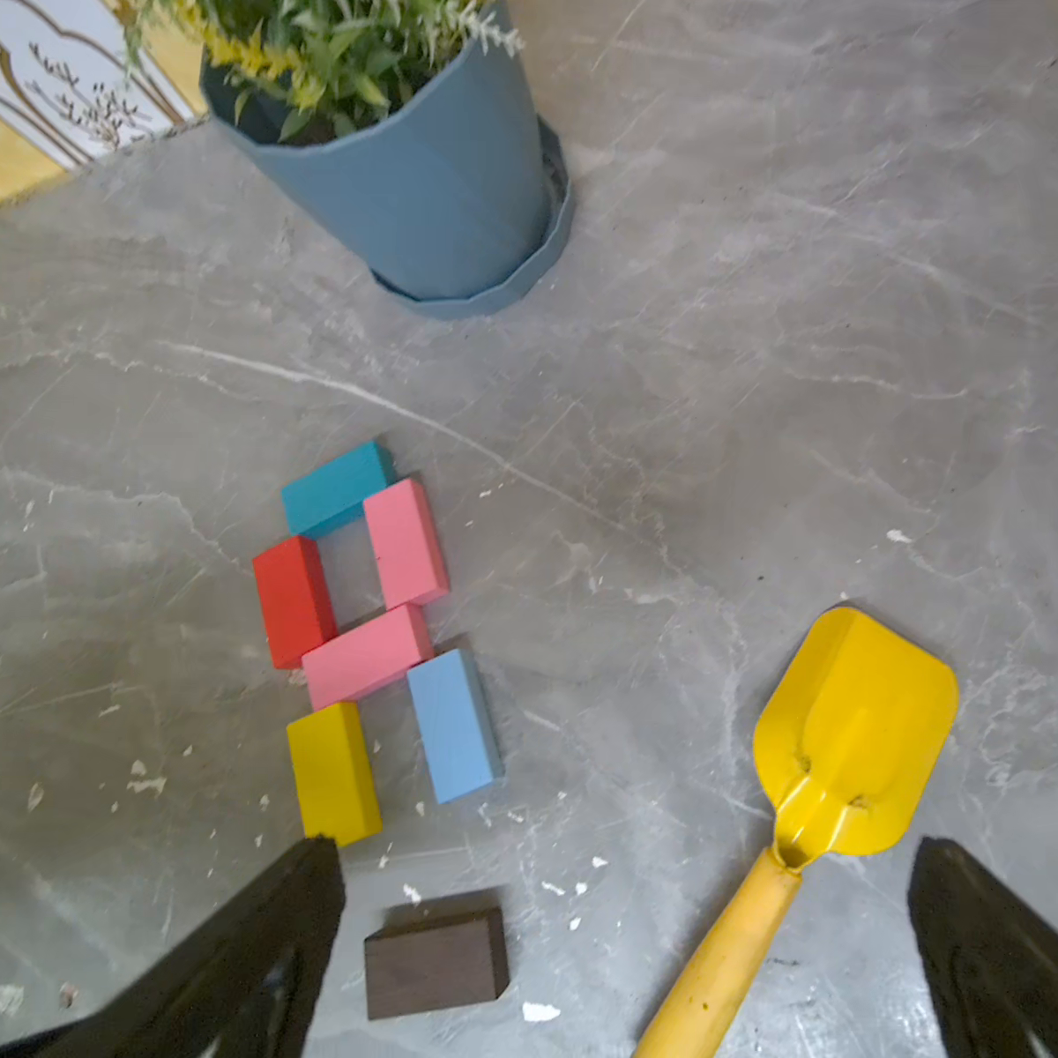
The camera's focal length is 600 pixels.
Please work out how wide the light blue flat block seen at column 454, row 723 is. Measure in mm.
34 millimeters
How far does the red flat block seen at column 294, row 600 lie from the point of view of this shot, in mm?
314 millimeters
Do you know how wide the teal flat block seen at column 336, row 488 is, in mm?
34 millimeters
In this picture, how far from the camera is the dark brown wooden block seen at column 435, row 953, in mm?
259 millimeters
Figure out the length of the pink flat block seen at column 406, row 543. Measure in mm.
63 millimeters
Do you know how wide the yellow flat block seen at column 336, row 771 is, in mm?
36 millimeters
